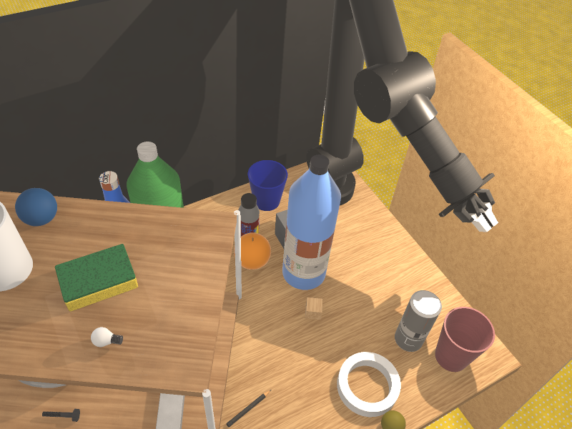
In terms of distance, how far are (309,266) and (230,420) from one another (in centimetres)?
29.8

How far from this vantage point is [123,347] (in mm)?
703

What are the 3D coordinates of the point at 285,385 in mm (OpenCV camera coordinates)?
(-1, 296, 945)

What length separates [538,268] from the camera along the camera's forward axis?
1226mm

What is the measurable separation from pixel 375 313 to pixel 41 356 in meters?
0.598

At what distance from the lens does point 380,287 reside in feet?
3.553

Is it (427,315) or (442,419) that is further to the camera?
(442,419)

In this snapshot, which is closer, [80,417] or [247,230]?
[80,417]

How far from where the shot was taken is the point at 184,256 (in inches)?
31.41

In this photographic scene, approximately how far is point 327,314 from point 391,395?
19.4 centimetres

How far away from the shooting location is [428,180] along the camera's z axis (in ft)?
4.835

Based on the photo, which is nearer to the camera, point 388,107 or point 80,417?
point 388,107

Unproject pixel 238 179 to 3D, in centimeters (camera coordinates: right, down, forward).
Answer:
(-11.9, -8.9, 136.8)

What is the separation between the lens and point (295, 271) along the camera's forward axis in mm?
1030

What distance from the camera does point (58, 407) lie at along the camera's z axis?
886mm

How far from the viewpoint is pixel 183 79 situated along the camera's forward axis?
1.068 meters

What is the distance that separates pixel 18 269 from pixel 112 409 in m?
0.297
